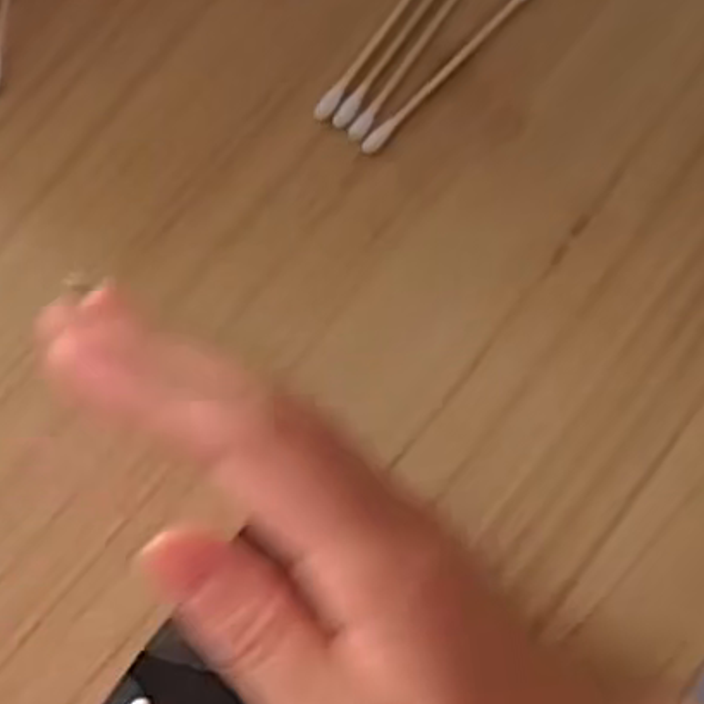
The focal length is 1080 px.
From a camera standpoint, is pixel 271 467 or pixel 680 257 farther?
pixel 680 257

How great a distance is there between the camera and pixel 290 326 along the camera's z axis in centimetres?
29.3

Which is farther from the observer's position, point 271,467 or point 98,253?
point 98,253

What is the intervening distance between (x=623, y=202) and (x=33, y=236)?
16.4 cm

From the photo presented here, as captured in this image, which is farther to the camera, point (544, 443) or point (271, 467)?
point (544, 443)

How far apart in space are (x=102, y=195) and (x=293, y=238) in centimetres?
5.3

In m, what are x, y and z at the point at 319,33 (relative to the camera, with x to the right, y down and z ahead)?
(-0.009, -0.087, 0.300)

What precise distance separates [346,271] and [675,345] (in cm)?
9.5

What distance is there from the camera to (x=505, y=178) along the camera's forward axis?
1.007 feet

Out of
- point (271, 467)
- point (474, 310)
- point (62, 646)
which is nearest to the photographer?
point (271, 467)

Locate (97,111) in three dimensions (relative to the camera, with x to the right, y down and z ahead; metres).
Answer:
(-0.069, -0.065, 0.289)

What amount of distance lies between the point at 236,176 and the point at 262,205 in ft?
0.04

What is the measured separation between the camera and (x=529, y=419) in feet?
0.99

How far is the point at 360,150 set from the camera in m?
0.30

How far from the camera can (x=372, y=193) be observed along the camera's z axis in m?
0.30

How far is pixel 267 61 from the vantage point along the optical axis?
0.30m

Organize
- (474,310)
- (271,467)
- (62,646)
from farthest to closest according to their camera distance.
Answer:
(474,310) > (62,646) > (271,467)

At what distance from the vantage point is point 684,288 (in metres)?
0.31

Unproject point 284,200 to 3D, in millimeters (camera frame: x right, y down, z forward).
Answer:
(-19, -41, 297)

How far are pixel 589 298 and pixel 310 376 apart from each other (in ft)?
0.27

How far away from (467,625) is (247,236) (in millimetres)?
129

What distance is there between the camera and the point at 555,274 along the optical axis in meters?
0.31

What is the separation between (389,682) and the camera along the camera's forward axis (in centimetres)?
20.8
